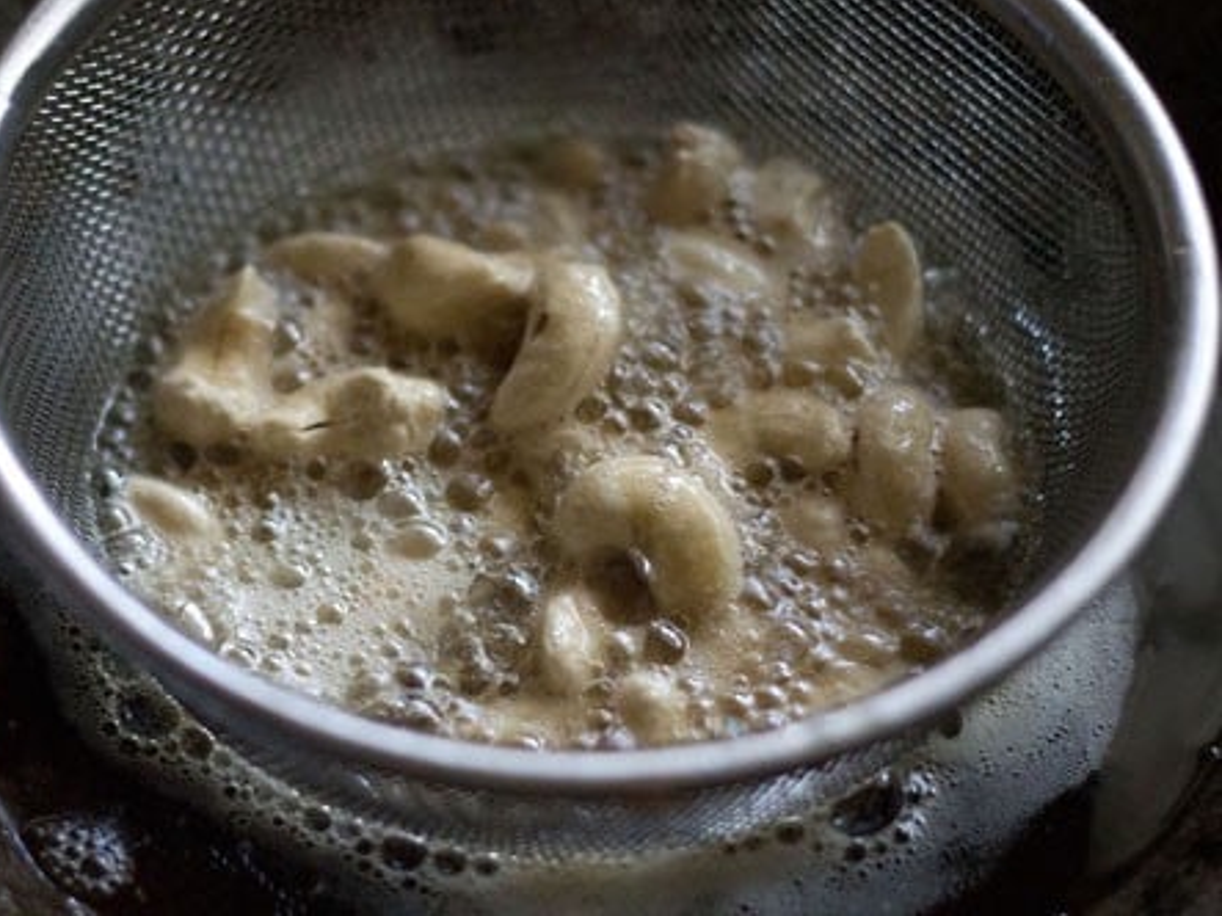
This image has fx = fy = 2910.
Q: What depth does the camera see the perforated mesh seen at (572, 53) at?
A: 0.364m.
